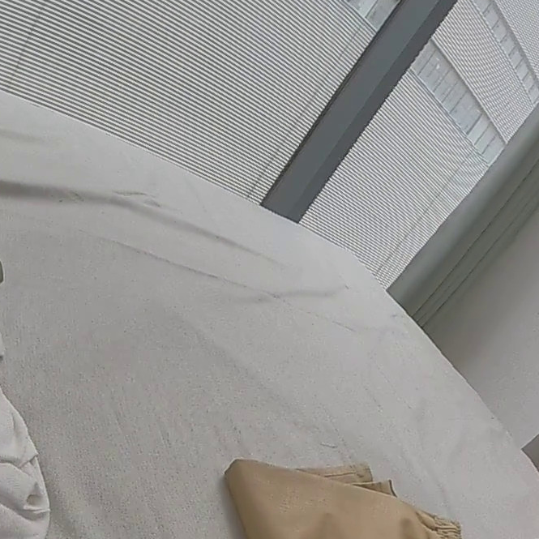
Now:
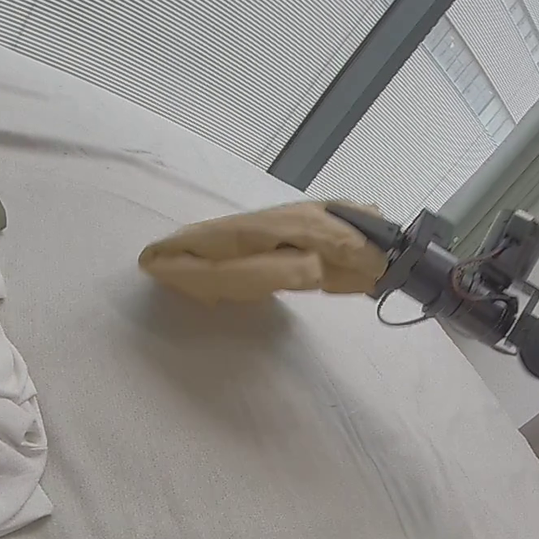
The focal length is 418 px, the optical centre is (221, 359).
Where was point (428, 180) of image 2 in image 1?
[420, 204]
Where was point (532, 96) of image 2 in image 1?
[519, 113]
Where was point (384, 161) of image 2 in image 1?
[377, 187]
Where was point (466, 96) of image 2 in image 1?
[454, 116]
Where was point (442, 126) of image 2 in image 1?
[432, 151]
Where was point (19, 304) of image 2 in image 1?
[18, 361]
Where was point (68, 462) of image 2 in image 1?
[71, 523]
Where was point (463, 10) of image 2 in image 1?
[447, 32]
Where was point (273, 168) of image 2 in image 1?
[266, 200]
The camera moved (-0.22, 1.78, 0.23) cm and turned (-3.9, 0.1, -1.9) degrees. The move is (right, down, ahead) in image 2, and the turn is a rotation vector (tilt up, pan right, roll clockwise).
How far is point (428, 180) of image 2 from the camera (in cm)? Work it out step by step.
Same point in image 1: (420, 204)
Lens distortion: too large to triangulate
Depth ≈ 152.8 cm
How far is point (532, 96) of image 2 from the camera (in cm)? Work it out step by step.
Same point in image 1: (519, 113)
Lens distortion: too large to triangulate
Depth ≈ 130.4 cm
